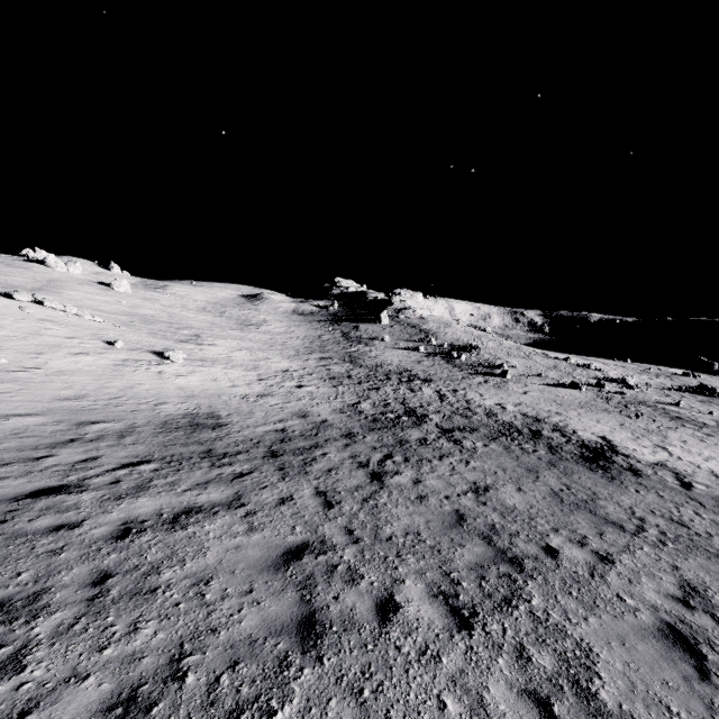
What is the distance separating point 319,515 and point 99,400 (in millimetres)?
13397

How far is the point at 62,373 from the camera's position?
18234 millimetres

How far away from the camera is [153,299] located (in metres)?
66.9

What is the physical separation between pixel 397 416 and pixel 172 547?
634 inches

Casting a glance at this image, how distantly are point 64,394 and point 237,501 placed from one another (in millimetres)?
12509

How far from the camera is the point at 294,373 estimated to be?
105 ft

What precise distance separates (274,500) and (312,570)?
2.93 m

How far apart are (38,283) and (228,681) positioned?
200ft

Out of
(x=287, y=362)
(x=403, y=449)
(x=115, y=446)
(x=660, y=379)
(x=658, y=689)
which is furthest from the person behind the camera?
(x=660, y=379)

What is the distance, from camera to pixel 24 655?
3.81 meters

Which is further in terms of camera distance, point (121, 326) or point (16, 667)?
point (121, 326)

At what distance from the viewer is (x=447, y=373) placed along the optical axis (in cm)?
4172

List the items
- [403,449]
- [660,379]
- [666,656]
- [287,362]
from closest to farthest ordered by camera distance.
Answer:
[666,656], [403,449], [287,362], [660,379]

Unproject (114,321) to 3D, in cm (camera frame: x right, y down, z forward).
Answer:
(-2324, -356, 3403)

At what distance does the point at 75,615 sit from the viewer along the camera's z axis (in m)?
4.43

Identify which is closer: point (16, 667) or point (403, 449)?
point (16, 667)

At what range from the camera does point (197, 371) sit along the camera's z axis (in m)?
25.2

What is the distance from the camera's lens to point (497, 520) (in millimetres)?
8531

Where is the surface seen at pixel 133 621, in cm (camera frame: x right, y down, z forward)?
(-278, 322, 442)

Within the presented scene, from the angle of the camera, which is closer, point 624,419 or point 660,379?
point 624,419

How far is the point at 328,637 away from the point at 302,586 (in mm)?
1078

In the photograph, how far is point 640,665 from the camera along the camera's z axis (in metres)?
4.55

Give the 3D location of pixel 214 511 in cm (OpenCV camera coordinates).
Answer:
(-309, 323, 764)
